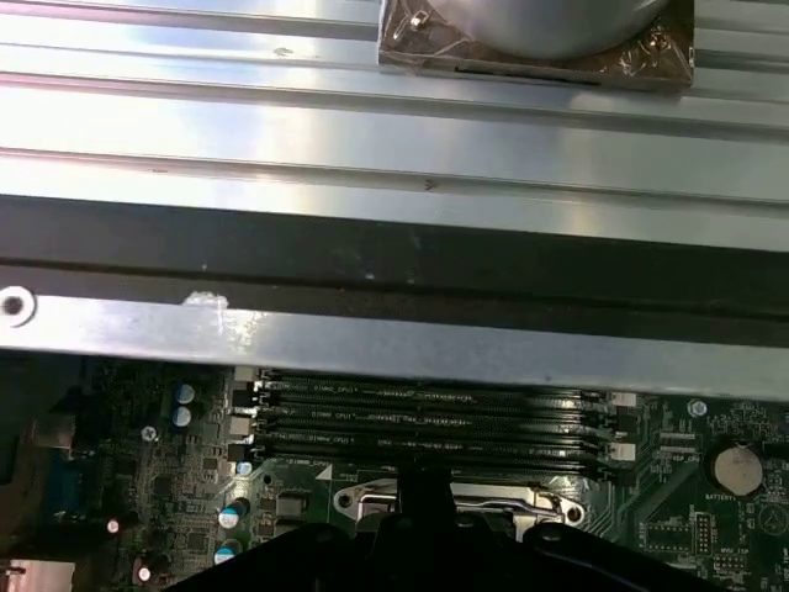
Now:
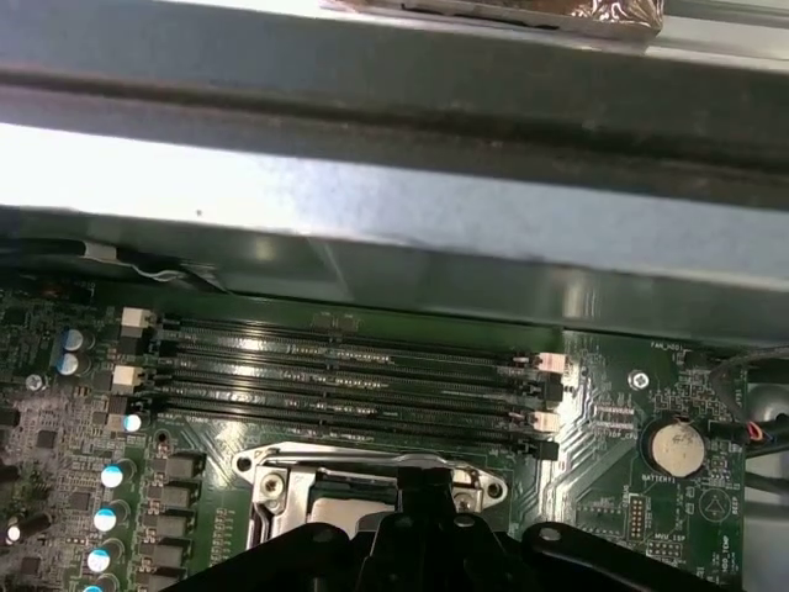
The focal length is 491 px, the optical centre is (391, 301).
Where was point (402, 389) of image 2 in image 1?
[484, 425]
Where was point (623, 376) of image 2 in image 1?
[682, 405]
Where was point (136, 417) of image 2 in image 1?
[248, 463]
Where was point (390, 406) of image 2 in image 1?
[474, 441]
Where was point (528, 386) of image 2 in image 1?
[603, 419]
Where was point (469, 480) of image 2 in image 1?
[550, 505]
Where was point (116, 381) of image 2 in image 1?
[233, 432]
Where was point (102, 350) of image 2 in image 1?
[209, 402]
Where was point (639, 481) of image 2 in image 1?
[703, 500]
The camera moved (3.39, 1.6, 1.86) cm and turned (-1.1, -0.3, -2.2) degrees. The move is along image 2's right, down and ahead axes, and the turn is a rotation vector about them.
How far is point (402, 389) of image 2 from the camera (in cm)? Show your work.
Same point in image 1: (484, 425)
Lens distortion: small
With the camera's turn undone = (484, 425) rotated by (1.1, 0.3, 2.2) degrees = (482, 419)
Disparity in x = 482 - 402 = 80 px
Pixels from centre = 482 - 391 = 91 px
Depth = (focal length * move right - pixels from centre * move ahead) / disparity = (491 * 3.39 - 91 * 1.86) / 80 = (1664.49 - 169.26) / 80 = 1495.23 / 80 = 18.7 cm
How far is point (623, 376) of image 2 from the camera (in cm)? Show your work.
Same point in image 1: (682, 405)
Lens distortion: small
With the camera's turn undone = (682, 405) rotated by (1.1, 0.3, 2.2) degrees = (680, 407)
Disparity in x = 680 - 623 = 57 px
Pixels from centre = 680 - 391 = 289 px
Depth = (focal length * move right - pixels from centre * move ahead) / disparity = (491 * 3.39 - 289 * 1.86) / 57 = (1664.49 - 537.54) / 57 = 1126.95 / 57 = 19.8 cm
